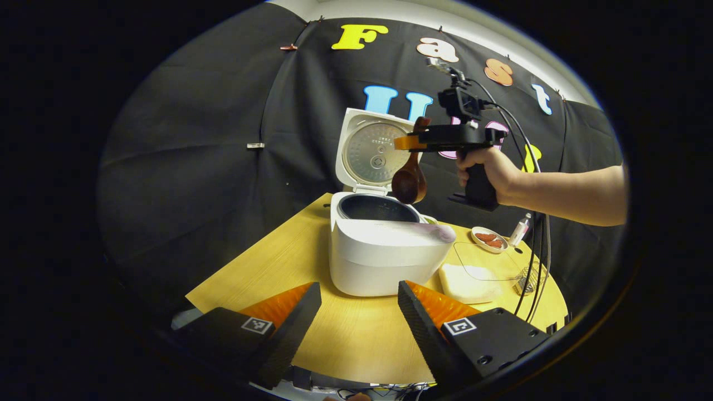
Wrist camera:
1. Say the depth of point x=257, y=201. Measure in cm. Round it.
83 centimetres
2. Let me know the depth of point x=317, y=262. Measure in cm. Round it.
41 centimetres
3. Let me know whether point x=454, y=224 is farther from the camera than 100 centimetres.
no
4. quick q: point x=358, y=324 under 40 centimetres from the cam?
yes
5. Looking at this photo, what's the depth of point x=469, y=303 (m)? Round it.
0.31 metres
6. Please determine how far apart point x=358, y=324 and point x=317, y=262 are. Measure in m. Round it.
0.20 metres
